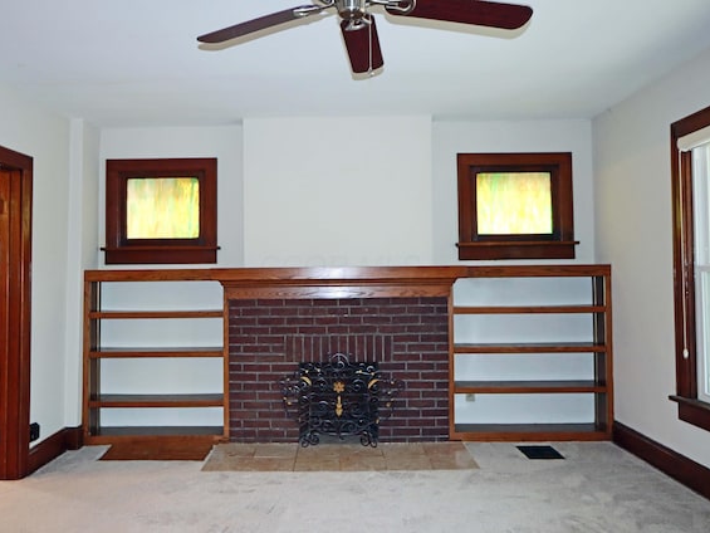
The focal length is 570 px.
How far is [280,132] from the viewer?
438 cm

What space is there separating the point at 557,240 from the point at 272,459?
2783mm

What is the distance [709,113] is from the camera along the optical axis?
315 centimetres

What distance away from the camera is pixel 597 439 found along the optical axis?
4377 mm

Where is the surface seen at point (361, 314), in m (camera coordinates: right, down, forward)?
(0.05, 0.37, 4.37)

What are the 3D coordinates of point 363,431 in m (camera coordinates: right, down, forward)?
(0.07, 1.24, 4.28)

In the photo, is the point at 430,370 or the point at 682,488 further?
the point at 430,370

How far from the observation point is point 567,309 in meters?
4.33

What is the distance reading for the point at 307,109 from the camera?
4.21 meters

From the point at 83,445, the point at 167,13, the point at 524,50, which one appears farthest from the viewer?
the point at 83,445

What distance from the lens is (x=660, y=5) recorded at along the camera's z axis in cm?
265

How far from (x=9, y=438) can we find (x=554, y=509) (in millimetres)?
3323

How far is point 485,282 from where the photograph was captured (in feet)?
15.3

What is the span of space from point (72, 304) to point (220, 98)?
6.36 feet

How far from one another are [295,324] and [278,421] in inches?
29.4

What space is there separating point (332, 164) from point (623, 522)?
297cm

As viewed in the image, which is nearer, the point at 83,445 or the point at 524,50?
the point at 524,50

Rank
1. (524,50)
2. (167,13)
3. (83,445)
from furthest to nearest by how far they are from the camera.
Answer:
(83,445), (524,50), (167,13)

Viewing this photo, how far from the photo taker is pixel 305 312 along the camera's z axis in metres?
4.37

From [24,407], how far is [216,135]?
246 centimetres

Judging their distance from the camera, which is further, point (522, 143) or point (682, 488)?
point (522, 143)

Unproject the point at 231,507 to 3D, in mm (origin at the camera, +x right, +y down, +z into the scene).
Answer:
(-687, 1341, 3160)

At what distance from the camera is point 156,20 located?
269cm
